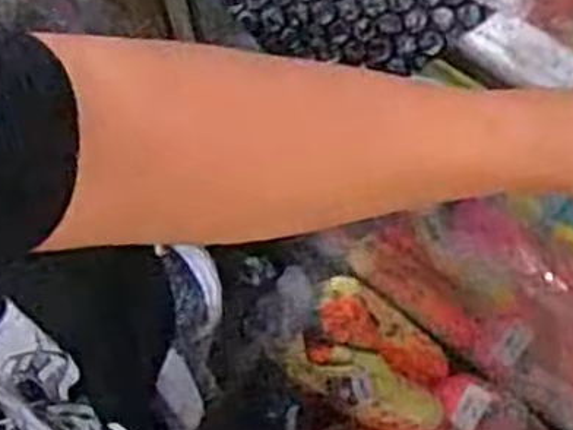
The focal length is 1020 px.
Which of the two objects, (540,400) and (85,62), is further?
(540,400)

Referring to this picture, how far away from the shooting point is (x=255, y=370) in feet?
4.15

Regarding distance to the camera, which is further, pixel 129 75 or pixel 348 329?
pixel 348 329

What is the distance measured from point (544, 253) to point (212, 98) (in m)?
0.55

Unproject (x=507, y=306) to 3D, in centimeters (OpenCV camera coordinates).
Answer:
(26.4, 10.9, 122.2)

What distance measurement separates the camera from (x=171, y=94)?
1.409 feet

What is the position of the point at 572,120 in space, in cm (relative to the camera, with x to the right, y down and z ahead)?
(12.7, -4.2, 45.4)

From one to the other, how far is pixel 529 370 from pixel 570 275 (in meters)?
0.14

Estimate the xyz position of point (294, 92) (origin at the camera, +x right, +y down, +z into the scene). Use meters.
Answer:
(0.004, -0.054, 0.447)

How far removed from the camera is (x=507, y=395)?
125.9 centimetres

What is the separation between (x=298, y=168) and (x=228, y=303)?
2.871 ft

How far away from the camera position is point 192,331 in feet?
4.21

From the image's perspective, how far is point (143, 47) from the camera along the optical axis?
425 millimetres

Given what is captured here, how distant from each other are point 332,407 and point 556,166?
830 mm

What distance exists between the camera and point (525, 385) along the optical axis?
4.087 feet

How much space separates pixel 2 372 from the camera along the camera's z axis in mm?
442

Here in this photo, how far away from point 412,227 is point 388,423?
0.807ft

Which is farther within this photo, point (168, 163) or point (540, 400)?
point (540, 400)

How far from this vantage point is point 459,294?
122.3 cm

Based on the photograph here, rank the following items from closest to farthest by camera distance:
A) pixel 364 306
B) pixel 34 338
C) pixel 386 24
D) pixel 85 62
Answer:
1. pixel 85 62
2. pixel 34 338
3. pixel 386 24
4. pixel 364 306

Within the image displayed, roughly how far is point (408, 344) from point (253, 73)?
86.5cm

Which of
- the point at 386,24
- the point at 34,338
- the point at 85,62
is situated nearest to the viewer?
the point at 85,62

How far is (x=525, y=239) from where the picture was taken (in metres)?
0.90
